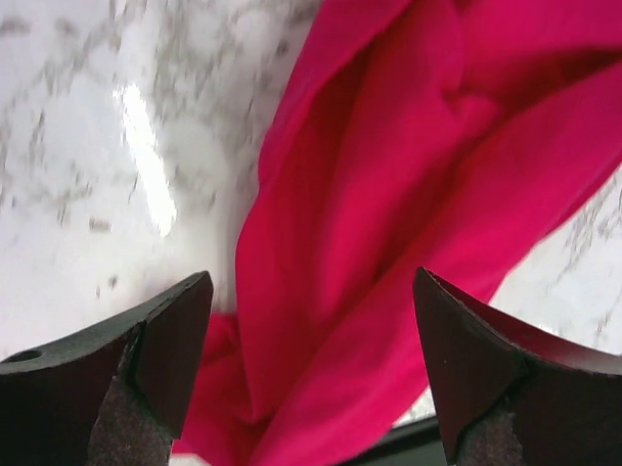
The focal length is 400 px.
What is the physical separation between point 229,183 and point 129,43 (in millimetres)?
77

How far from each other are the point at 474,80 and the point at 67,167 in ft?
0.65

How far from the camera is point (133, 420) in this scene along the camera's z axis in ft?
0.28

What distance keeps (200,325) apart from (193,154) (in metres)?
0.10

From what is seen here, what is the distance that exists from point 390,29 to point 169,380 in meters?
0.15

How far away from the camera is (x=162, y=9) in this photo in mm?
173

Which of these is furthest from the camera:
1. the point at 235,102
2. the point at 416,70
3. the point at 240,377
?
the point at 240,377

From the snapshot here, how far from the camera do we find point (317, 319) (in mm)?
212

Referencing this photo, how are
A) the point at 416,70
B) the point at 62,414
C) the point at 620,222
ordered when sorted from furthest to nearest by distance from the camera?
the point at 620,222
the point at 416,70
the point at 62,414

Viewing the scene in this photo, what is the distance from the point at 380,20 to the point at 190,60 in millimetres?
87

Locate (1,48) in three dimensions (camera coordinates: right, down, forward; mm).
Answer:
(-129, -77, 167)

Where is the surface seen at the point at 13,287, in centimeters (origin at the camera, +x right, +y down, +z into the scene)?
(-15.5, 2.9, 20.8)

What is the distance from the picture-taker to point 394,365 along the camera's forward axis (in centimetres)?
19.8

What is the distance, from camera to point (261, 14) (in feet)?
0.60

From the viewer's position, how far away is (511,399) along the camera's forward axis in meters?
0.07

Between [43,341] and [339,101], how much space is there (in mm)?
208

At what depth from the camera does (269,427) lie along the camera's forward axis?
0.20 m

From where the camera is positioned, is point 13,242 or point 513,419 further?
point 13,242

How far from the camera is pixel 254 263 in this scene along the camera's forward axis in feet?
0.70

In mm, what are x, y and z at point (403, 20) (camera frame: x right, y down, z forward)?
(38, -87, 162)

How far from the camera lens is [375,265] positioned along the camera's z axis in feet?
0.67

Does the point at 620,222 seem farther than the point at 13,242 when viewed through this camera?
Yes

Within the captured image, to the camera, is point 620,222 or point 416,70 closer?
point 416,70
